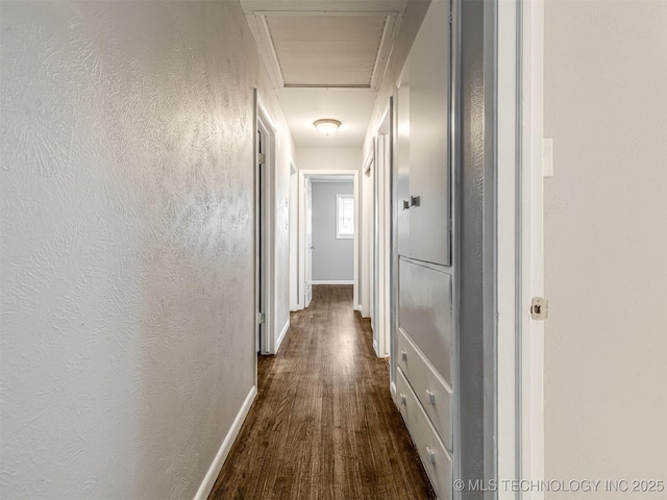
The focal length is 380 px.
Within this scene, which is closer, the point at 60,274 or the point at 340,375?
the point at 60,274

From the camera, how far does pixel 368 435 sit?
192 cm

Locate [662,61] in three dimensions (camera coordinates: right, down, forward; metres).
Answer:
(0.91, -0.52, 1.05)

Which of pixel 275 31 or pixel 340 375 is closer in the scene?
pixel 275 31

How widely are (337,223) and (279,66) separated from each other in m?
5.36

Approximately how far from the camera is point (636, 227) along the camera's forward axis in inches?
41.5

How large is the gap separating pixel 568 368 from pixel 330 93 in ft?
9.49

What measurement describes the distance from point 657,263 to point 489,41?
0.76 meters

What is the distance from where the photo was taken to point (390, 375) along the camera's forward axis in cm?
252

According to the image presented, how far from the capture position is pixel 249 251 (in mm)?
2217

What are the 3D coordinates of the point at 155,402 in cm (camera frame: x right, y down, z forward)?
(-50, 43, 107)

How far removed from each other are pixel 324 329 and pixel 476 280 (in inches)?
128

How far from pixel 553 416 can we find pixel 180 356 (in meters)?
1.12

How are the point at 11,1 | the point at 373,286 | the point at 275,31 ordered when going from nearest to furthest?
the point at 11,1 → the point at 275,31 → the point at 373,286

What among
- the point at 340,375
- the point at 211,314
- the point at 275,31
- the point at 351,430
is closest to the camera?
the point at 211,314

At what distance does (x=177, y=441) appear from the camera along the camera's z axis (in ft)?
3.96

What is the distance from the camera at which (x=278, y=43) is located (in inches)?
96.9

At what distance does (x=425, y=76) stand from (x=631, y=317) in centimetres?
110

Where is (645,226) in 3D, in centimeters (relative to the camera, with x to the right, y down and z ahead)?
(87, -7, 106)

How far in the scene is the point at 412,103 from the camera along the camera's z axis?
69.7 inches

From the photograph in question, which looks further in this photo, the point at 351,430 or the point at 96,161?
the point at 351,430

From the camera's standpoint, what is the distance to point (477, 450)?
109 centimetres

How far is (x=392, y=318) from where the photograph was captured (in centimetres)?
241
